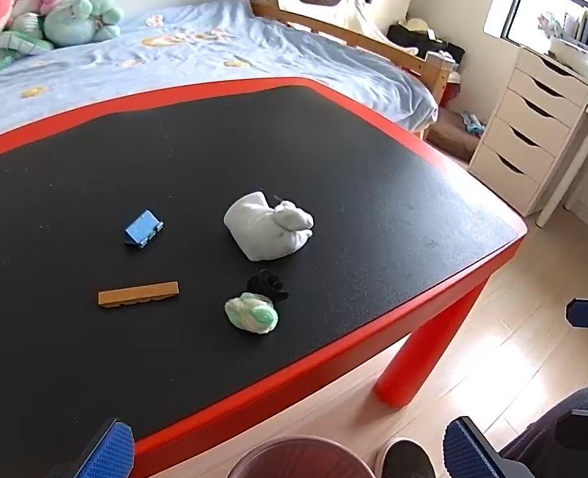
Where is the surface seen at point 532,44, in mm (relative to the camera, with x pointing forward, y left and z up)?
(1758, -1377, 1241)

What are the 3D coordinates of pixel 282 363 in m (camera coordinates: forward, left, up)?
(0.238, 0.008, -0.080)

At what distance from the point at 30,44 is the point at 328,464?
1454 mm

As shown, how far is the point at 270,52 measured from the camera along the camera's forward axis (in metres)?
1.122

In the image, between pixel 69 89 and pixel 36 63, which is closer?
pixel 69 89

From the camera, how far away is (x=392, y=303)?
29.5cm

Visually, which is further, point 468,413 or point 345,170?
point 468,413

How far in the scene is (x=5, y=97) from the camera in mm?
722

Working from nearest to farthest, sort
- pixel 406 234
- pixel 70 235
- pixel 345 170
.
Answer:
pixel 70 235 < pixel 406 234 < pixel 345 170

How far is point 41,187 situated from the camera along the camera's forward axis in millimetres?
347

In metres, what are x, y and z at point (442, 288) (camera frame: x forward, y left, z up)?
(0.319, -0.130, -0.040)

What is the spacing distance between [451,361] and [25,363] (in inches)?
33.80

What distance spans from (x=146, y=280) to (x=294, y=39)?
4.026ft

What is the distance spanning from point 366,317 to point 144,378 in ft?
0.534

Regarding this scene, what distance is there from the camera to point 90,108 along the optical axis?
50.8 centimetres

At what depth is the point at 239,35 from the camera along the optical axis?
128.3 cm

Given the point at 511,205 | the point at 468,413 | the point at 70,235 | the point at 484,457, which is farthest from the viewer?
the point at 511,205

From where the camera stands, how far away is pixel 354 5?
1696 millimetres

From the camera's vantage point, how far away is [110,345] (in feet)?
0.743

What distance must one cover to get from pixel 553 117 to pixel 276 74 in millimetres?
1089

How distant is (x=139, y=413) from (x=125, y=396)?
0.049ft

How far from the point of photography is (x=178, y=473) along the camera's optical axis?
0.547m
